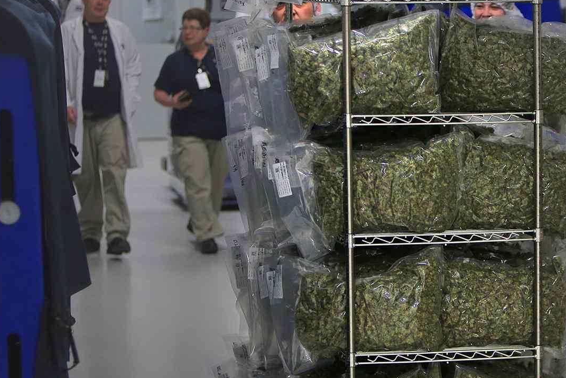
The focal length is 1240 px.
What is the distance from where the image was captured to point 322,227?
3.72 metres

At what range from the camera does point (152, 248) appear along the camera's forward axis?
911 centimetres

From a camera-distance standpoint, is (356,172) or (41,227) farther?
(356,172)

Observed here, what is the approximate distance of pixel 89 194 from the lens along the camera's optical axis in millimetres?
8890

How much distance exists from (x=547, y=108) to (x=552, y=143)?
11 centimetres

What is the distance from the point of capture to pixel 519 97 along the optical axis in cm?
374

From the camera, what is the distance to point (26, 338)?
2.69 m

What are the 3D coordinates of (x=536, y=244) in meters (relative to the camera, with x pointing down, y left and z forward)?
(0.17, -0.76, 3.69)

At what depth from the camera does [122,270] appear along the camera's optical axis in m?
8.32

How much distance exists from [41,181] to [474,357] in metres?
1.63

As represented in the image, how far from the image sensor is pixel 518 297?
12.3ft

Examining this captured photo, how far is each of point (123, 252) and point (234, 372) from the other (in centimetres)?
471

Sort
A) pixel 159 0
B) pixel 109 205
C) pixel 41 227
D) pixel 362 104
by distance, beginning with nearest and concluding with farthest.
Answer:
1. pixel 41 227
2. pixel 362 104
3. pixel 109 205
4. pixel 159 0

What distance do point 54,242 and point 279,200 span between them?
114cm

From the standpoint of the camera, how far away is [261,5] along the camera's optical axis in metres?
3.83

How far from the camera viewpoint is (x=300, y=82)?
3.71m

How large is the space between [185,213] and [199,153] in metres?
1.80

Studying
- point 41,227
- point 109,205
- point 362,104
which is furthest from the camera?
point 109,205

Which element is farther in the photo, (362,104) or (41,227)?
(362,104)

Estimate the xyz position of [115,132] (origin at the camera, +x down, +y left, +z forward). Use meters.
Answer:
(-0.39, 1.17, 8.82)

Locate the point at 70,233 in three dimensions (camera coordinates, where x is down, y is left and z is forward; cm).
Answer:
(10, 49, 289)

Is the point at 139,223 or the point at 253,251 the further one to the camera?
the point at 139,223

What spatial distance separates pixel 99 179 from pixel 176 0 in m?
6.99
